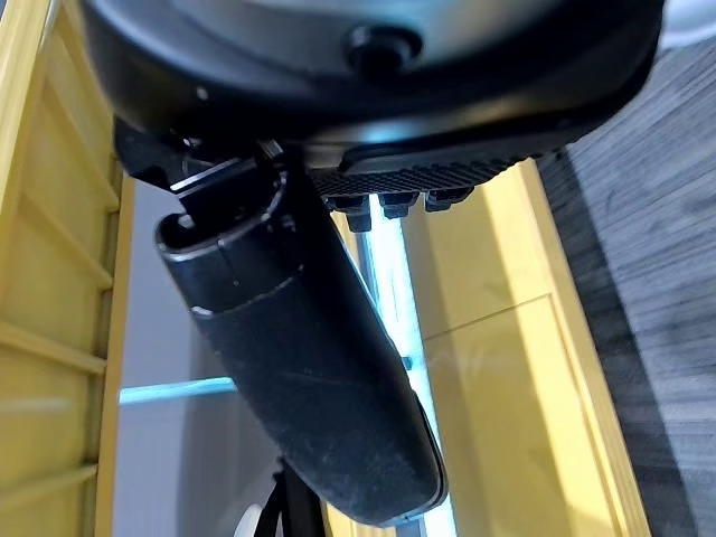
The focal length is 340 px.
Estimate depth: the spot at pixel (x=432, y=467). No need to be exact. Say it as you would aloud.
Ten centimetres
Camera-to-spot at pixel (x=640, y=222) range? No need to be exact. Say it as you would aloud.
Fifty-nine centimetres
What is the Euclidean distance between the spot at pixel (x=601, y=84) and the spot at pixel (x=432, y=467)? No need to be exact. Say it as you would aloud.
Ten centimetres
Which is nearer to the camera, would you say: the spot at pixel (x=311, y=323) or the spot at pixel (x=565, y=281)?
The spot at pixel (x=311, y=323)
How far is the spot at pixel (x=159, y=228) from me, looking through this camera? No need to be exact. Say it as you would aloud.
Six centimetres
Compute the depth of the spot at pixel (x=351, y=352) in camera coordinates. No need to be exact. Say it as you would aloud.
Seven centimetres
